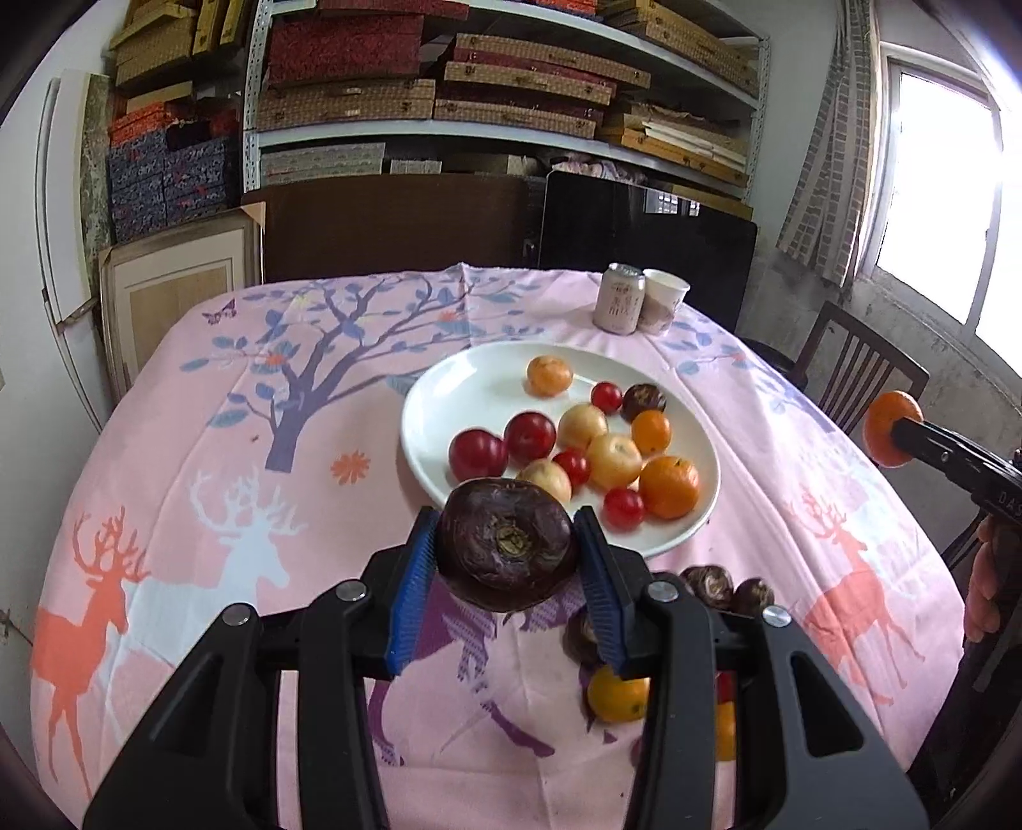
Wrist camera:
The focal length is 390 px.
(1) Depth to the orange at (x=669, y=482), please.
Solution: 0.250 metres.
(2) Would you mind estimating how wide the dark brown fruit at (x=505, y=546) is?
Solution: 0.039 metres.
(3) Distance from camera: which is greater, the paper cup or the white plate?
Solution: The paper cup.
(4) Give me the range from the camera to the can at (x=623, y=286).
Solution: 0.492 metres.
